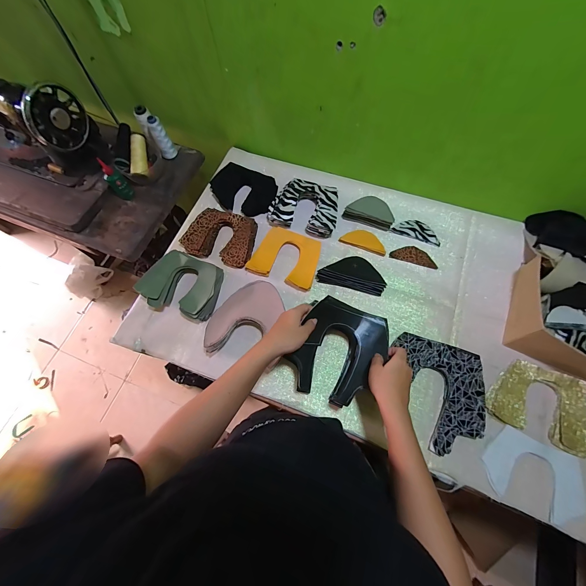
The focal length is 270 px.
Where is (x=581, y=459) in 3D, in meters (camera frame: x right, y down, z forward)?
(0.511, 0.294, 0.484)

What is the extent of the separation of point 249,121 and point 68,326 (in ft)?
4.69

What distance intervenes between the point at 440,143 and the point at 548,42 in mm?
196

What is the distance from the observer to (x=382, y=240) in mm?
669

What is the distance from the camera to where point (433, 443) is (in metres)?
0.50

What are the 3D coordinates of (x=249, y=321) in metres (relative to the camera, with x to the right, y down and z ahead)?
(-0.091, 0.060, 0.575)

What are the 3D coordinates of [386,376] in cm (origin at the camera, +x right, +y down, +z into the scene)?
(14.8, 13.1, 43.1)

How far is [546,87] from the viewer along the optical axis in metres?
0.45

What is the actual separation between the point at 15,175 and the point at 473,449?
133.0 cm

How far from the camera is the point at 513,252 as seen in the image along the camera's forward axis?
641 millimetres

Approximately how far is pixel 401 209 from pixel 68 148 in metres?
0.85

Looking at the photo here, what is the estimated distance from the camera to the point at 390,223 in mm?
647

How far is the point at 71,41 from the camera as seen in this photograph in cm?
69.6

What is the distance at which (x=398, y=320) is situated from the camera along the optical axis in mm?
592

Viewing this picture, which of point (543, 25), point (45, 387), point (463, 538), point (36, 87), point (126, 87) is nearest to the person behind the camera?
point (543, 25)

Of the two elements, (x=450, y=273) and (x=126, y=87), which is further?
(x=126, y=87)

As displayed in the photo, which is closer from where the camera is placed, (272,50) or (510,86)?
(510,86)

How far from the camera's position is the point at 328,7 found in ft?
1.48

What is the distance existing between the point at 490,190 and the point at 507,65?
0.852 ft

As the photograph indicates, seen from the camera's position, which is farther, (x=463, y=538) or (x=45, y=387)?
(x=45, y=387)

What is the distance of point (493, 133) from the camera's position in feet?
1.75

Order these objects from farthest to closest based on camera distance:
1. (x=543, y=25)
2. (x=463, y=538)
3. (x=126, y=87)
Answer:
(x=463, y=538) > (x=126, y=87) > (x=543, y=25)

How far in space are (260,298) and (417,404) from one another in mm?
378
